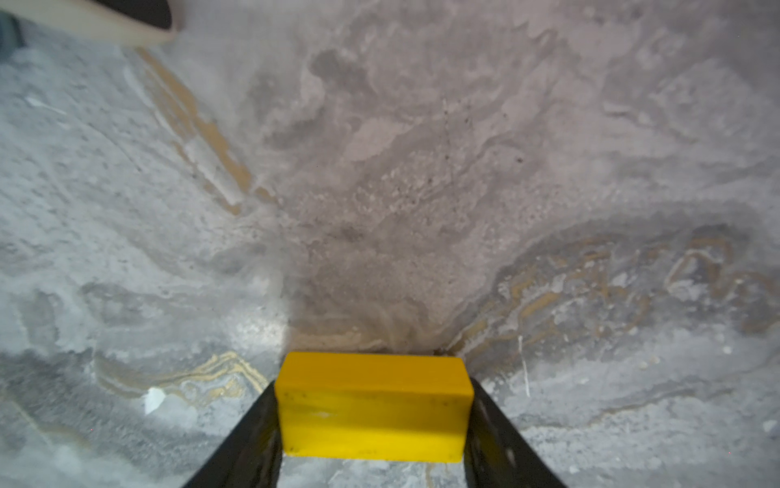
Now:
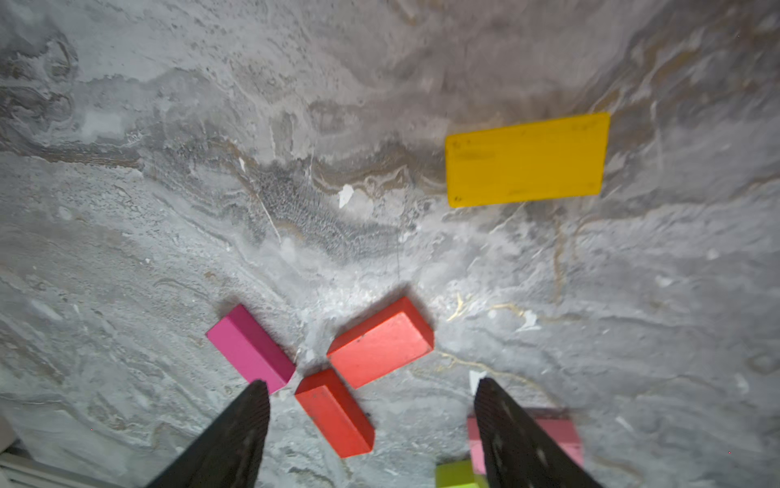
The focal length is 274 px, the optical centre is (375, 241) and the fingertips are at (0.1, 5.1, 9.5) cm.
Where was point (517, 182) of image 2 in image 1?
[368, 443]
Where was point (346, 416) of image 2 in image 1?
out of view
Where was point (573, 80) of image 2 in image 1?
[439, 305]
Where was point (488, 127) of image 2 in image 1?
[343, 343]
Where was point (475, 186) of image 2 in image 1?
[316, 439]
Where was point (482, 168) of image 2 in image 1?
[324, 420]
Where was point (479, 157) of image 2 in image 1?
[319, 412]
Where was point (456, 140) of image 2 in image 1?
[288, 390]
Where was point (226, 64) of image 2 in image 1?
out of view
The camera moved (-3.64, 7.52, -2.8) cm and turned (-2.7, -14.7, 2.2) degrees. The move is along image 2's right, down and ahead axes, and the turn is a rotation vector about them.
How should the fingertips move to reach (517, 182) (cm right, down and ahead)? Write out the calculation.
Same point in image 1: (368, 443)
Lens distortion: small
Without the rotation = (368, 443) rotated by (2.7, 14.7, -2.2) degrees = (446, 428)
Shift in y = 428 − 182 = 246 px
Pixels from centre = 428 − 241 = 187 px
Depth = (focal length × move down − pixels from centre × move ahead) / shift = (274 × 7.52 − 187 × (-2.8)) / 246 = (2060.48 − (-523.6)) / 246 = 2584.08 / 246 = 10.5 cm
Right of the camera ≈ 5.5 cm
Down from the camera ≈ -2.1 cm
From the fingertips = (right, down, depth) − fingertips = (5.5, -2.1, 10.5) − (0.1, 5.1, 9.5) = (5.4, -7.2, 1.0) cm
Between the fingers? no
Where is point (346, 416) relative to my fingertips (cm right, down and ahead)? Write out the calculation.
Same point in image 1: out of view, so can't triangulate
Depth by eye ≈ 18.3 cm
Right of the camera ≈ -1.9 cm
Down from the camera ≈ 11.0 cm
From the fingertips = (right, down, depth) − fingertips = (-1.9, 11.0, 18.3) − (0.1, 5.1, 9.5) = (-2.0, 5.9, 8.8) cm
Between the fingers? no
